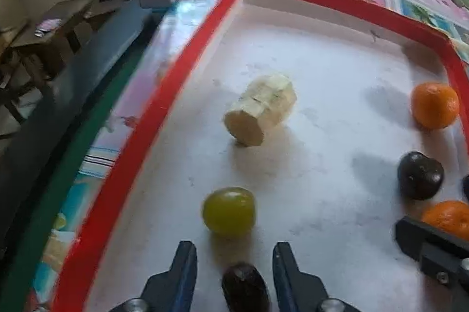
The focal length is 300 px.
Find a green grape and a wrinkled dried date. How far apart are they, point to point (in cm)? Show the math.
Green grape: pixel (228, 208), depth ≈ 12.5 cm
Wrinkled dried date: pixel (244, 287), depth ≈ 11.3 cm
Gap in the image plane ≈ 3.1 cm
Depth gap = 12.5 − 11.3 = 1.2 cm
Distance = √(gap in the image plane² + depth gap²) = √(3.1² + 1.2²) = 3.3 cm
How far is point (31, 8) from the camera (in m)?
1.247
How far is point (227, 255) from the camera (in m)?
0.135
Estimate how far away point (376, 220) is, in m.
0.141
